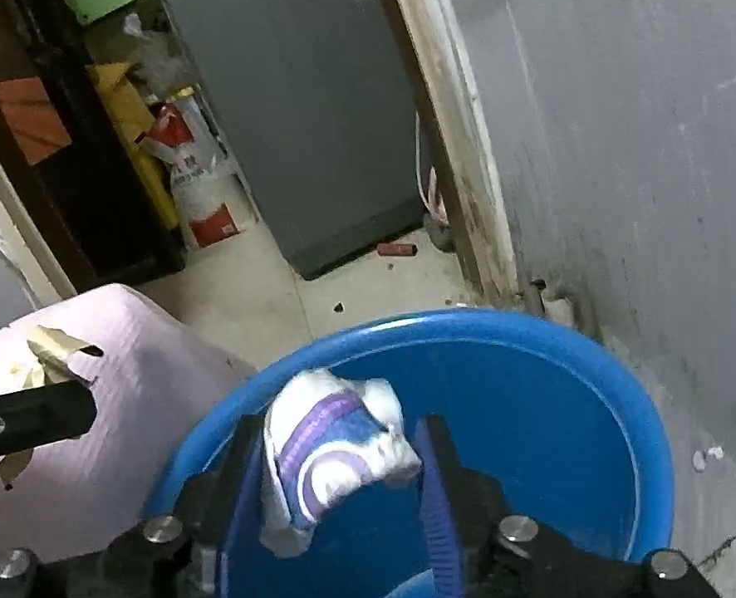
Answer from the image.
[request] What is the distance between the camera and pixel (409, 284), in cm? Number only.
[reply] 110.4
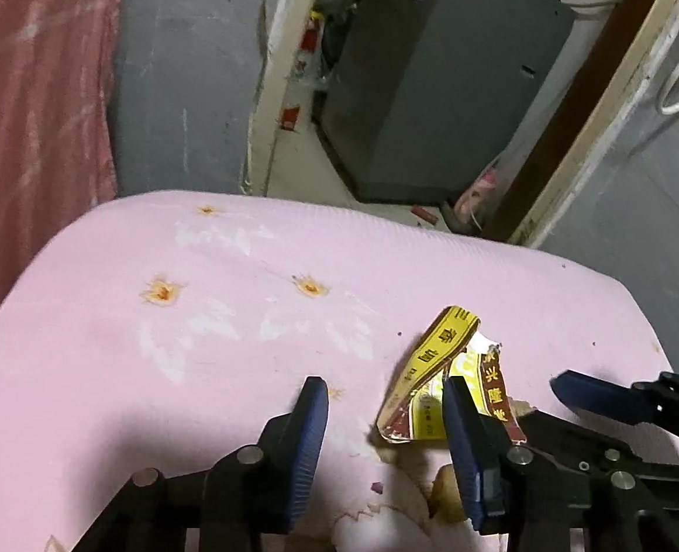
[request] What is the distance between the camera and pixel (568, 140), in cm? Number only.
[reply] 70.2
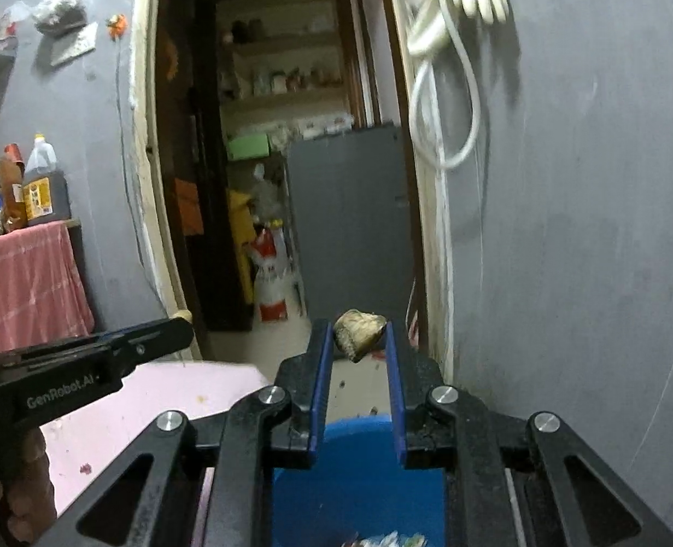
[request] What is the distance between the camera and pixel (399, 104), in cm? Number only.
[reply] 83.4
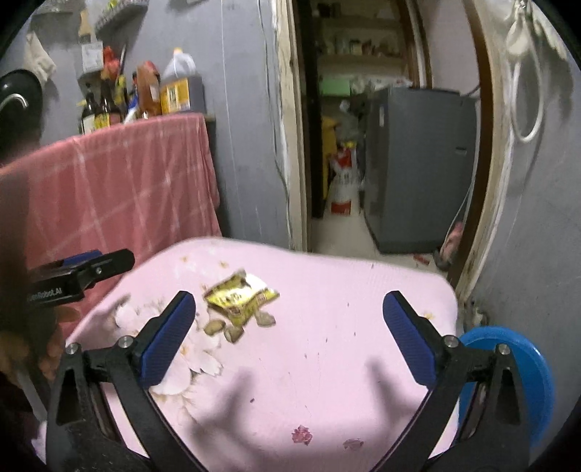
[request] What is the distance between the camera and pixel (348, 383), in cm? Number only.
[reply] 14.3
